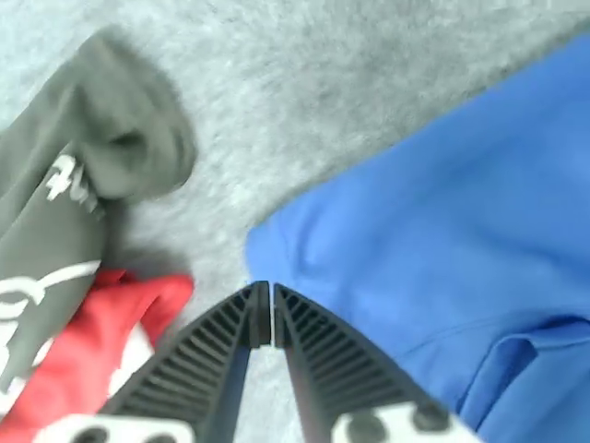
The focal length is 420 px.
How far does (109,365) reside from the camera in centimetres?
19.8

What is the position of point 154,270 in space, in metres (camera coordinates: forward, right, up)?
(0.246, -0.082, -0.029)

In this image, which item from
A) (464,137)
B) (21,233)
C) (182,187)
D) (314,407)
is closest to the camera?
(314,407)

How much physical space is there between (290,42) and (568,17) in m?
0.14

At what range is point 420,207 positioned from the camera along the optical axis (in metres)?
0.21

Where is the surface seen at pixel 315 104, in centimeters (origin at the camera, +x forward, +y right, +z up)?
(22.3, 1.2, 6.3)

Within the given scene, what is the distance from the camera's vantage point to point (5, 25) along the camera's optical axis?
244 mm

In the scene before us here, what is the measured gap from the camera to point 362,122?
220 mm

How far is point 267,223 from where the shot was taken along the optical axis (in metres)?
0.22

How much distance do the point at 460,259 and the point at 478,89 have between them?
0.09 metres

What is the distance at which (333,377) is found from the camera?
8.9 cm

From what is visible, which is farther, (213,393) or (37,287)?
(37,287)

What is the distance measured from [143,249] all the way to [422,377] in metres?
0.17

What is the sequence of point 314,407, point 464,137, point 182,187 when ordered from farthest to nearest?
1. point 182,187
2. point 464,137
3. point 314,407

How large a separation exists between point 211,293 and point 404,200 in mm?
121

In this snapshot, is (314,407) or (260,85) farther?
(260,85)

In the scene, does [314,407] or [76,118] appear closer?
[314,407]

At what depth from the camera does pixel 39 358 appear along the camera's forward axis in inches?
7.65

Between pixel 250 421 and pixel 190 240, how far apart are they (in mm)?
113

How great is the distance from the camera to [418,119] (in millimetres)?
216

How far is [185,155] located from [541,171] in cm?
18.5

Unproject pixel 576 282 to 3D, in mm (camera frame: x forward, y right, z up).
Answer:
(205, 139, -30)

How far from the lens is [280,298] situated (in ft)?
0.41
